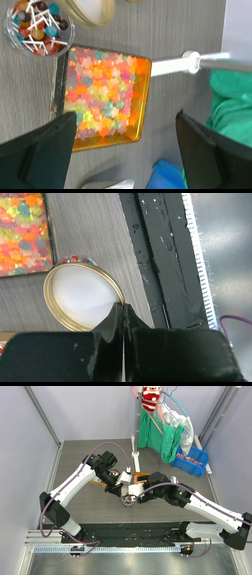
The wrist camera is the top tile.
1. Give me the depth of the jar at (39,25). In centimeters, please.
roughly 26.5 centimeters
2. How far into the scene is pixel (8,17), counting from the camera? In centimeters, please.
roughly 24.3 centimeters
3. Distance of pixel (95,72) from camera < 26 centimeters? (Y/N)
N
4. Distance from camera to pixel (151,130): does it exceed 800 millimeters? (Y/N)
N
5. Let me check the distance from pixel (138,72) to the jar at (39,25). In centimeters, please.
roughly 21.2 centimeters
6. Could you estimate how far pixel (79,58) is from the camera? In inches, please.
roughly 13.3 inches
